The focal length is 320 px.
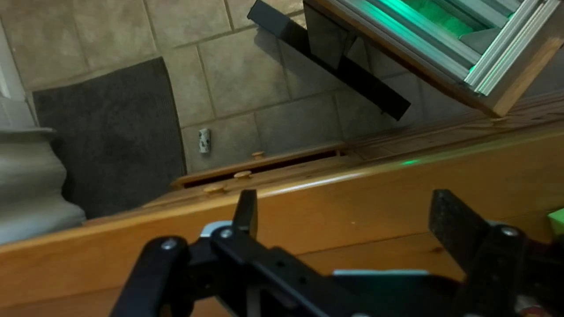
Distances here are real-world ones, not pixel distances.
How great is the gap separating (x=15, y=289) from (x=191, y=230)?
28.4 cm

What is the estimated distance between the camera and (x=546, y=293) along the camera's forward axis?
4.46 inches

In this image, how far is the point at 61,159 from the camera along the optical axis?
1389 mm

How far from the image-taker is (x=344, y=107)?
124.0 centimetres

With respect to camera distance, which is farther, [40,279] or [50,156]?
[50,156]

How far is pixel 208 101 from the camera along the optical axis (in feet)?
4.275

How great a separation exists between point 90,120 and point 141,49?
0.366 metres

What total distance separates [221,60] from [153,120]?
1.205ft

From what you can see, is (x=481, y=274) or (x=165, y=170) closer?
(x=481, y=274)

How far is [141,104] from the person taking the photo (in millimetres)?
1313

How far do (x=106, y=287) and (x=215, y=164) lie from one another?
0.911 metres

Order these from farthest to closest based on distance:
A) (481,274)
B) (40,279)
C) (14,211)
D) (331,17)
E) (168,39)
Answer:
(168,39)
(14,211)
(331,17)
(40,279)
(481,274)

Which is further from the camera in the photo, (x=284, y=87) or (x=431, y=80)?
(x=284, y=87)

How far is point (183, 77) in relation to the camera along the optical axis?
1299 millimetres

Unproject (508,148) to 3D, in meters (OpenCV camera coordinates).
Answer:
(0.248, -0.013, 0.357)

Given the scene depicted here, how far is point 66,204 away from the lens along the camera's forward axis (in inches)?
51.96

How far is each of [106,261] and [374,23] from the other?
1.551 feet

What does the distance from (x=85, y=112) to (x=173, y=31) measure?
506 millimetres

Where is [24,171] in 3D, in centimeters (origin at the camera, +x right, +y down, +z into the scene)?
(-92.0, 4.1, 114.8)

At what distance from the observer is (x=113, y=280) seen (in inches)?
17.20

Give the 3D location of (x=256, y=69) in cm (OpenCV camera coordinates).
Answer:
(-11.0, -35.5, 126.5)

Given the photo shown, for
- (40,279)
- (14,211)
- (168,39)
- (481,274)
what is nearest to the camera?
(481,274)

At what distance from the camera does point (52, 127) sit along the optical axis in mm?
1373
